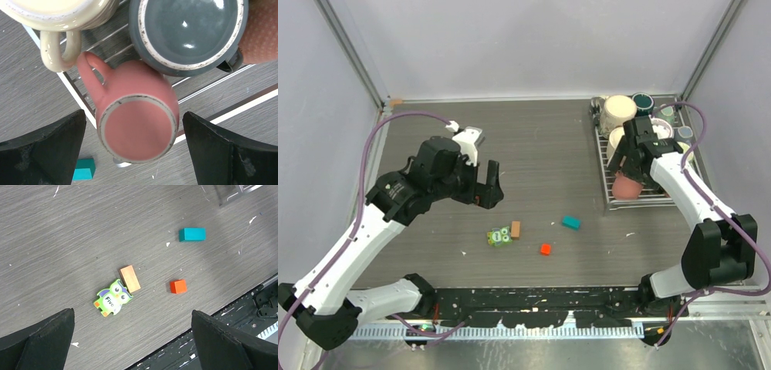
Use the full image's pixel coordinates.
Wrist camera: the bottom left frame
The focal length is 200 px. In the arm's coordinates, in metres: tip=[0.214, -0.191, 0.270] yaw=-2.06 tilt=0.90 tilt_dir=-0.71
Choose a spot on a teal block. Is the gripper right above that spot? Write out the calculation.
Teal block: pixel (192, 233)
Spot straight below the gripper: (101, 298)
Offset right in the picture ~ 0.186 m
Offset up in the picture ~ 0.131 m
Picture right, in the arm's axes = (cos(yaw), sin(yaw)) = (cos(-2.06), sin(-2.06)) = (-0.470, -0.883)
Picture up, in the arm's axes = (-sin(yaw), cos(yaw)) = (0.883, -0.470)
Move = offset right * picture right + offset up * picture up = 0.186 * (-0.470, -0.883) + 0.131 * (0.883, -0.470) = (0.028, -0.226) m
Target = tip + move = (0.214, -0.191) + (0.028, -0.226) = (0.242, -0.417) m
Distance to move = sqrt(0.028**2 + (-0.226)**2) = 0.228 m
Lined up (within 0.02 m)? 0.228 >= 0.02, so no
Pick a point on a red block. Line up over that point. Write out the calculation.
Red block: pixel (178, 287)
Spot straight below the gripper: (101, 298)
Offset right in the picture ~ 0.156 m
Offset up in the picture ~ 0.021 m
Picture right, in the arm's axes = (cos(yaw), sin(yaw)) = (cos(-2.06), sin(-2.06)) = (-0.470, -0.883)
Picture up, in the arm's axes = (-sin(yaw), cos(yaw)) = (0.883, -0.470)
Move = offset right * picture right + offset up * picture up = 0.156 * (-0.470, -0.883) + 0.021 * (0.883, -0.470) = (-0.055, -0.148) m
Target = tip + move = (0.214, -0.191) + (-0.055, -0.148) = (0.159, -0.339) m
Distance to move = sqrt((-0.055)**2 + (-0.148)**2) = 0.158 m
Already lined up (within 0.02 m)? 0.158 >= 0.02, so no
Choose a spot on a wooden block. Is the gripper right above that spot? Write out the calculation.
Wooden block: pixel (129, 278)
Spot straight below the gripper: (101, 298)
Offset right in the picture ~ 0.052 m
Offset up in the picture ~ 0.037 m
Picture right, in the arm's axes = (cos(yaw), sin(yaw)) = (cos(-2.06), sin(-2.06)) = (-0.470, -0.883)
Picture up, in the arm's axes = (-sin(yaw), cos(yaw)) = (0.883, -0.470)
Move = offset right * picture right + offset up * picture up = 0.052 * (-0.470, -0.883) + 0.037 * (0.883, -0.470) = (0.008, -0.063) m
Target = tip + move = (0.214, -0.191) + (0.008, -0.063) = (0.222, -0.254) m
Distance to move = sqrt(0.008**2 + (-0.063)**2) = 0.064 m
Lined up (within 0.02 m)? 0.064 >= 0.02, so no
